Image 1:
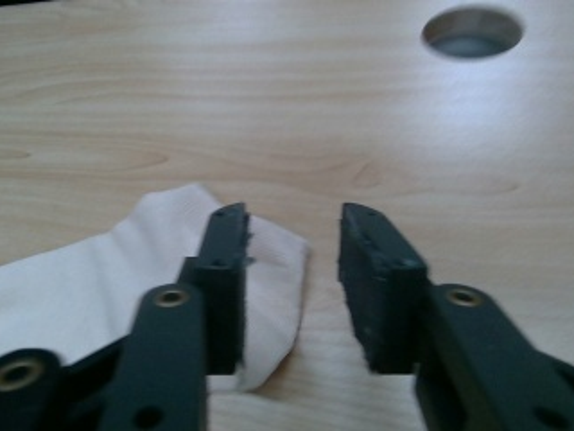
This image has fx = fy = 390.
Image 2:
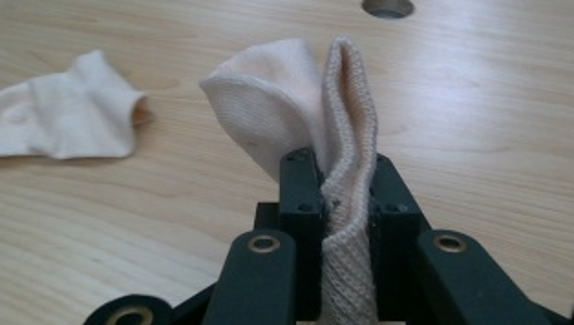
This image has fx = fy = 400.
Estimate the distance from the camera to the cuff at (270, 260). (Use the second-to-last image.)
~16.1 cm
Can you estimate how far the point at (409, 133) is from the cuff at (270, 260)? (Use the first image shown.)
~8.9 cm
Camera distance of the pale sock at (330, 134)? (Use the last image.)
~11.1 cm
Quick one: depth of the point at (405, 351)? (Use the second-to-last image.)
~7.0 cm
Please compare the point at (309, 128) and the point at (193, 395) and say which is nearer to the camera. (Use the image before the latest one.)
the point at (193, 395)
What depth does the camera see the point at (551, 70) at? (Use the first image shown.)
~19.2 cm
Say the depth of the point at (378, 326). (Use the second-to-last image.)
~7.0 cm
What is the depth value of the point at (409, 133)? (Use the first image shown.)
~18.5 cm
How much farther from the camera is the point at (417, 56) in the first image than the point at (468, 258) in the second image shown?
14.9 cm
